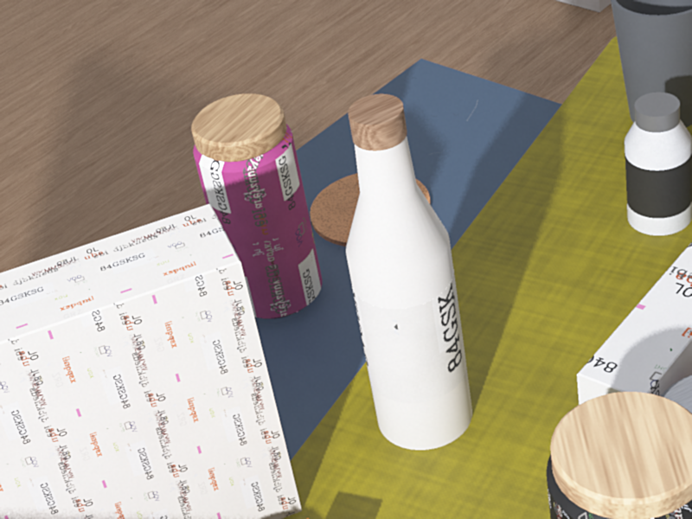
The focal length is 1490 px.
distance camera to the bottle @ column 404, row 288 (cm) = 84
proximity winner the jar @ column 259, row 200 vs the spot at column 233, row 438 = spot at column 233, row 438
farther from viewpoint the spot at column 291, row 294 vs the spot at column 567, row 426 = spot at column 291, row 294
